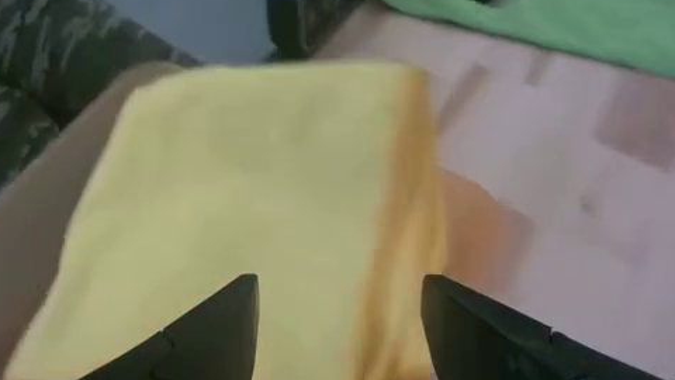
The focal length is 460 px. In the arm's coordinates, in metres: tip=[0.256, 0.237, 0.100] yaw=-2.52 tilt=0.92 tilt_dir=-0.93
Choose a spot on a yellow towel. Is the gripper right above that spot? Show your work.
Yellow towel: pixel (265, 176)
Spot straight below the gripper: (330, 356)
Offset right in the image ~ -0.025 m
Offset up in the image ~ 0.070 m
Image right, in the arm's axes = (cos(yaw), sin(yaw)) = (cos(-2.52), sin(-2.52)) = (-0.813, -0.582)
Image up, in the arm's axes = (-sin(yaw), cos(yaw)) = (0.582, -0.813)
Move = offset right * image right + offset up * image up = -0.025 * (-0.813, -0.582) + 0.070 * (0.582, -0.813) = (0.061, -0.042) m
Target = tip + move = (0.256, 0.237) + (0.061, -0.042) = (0.317, 0.195) m
Distance to move = sqrt(0.061**2 + (-0.042)**2) = 0.074 m
Lined up (within 0.02 m)? 0.074 >= 0.02, so no
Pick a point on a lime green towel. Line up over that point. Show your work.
Lime green towel: pixel (640, 11)
Spot straight below the gripper: (330, 356)
Offset right in the image ~ 0.238 m
Offset up in the image ~ 0.259 m
Image right, in the arm's axes = (cos(yaw), sin(yaw)) = (cos(-2.52), sin(-2.52)) = (-0.813, -0.582)
Image up, in the arm's axes = (-sin(yaw), cos(yaw)) = (0.582, -0.813)
Move = offset right * image right + offset up * image up = 0.238 * (-0.813, -0.582) + 0.259 * (0.582, -0.813) = (-0.043, -0.349) m
Target = tip + move = (0.256, 0.237) + (-0.043, -0.349) = (0.213, -0.112) m
Distance to move = sqrt((-0.043)**2 + (-0.349)**2) = 0.352 m
Lined up already (within 0.02 m)? 0.352 >= 0.02, so no
